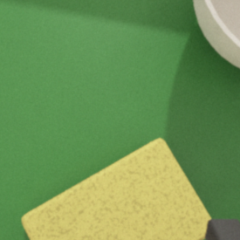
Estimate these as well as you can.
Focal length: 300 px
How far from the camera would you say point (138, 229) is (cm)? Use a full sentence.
Seen from the camera, point (138, 229) lies at a depth of 16.7cm.

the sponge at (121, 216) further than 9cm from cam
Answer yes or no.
Yes.

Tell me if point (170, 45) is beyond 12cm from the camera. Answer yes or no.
Yes.

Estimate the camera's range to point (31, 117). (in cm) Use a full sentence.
From where the picture was taken, point (31, 117) is about 19.5cm away.

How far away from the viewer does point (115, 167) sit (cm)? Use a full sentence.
In this image, the depth of point (115, 167) is roughly 17.1cm.

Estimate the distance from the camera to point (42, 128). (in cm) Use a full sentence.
The depth at point (42, 128) is 19.4cm.

